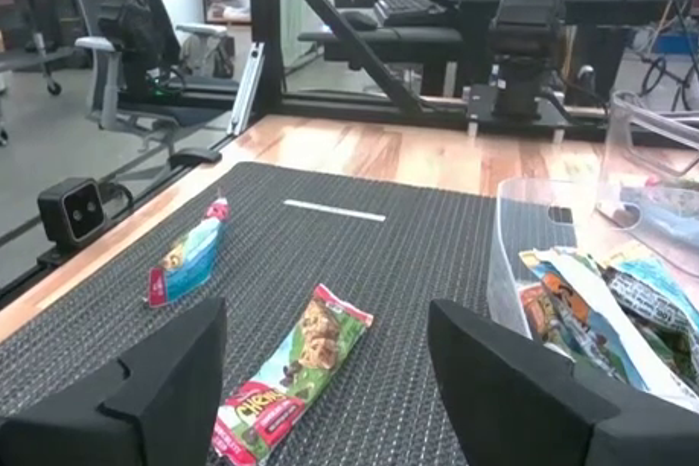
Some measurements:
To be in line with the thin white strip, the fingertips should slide 0.7 cm to the left.
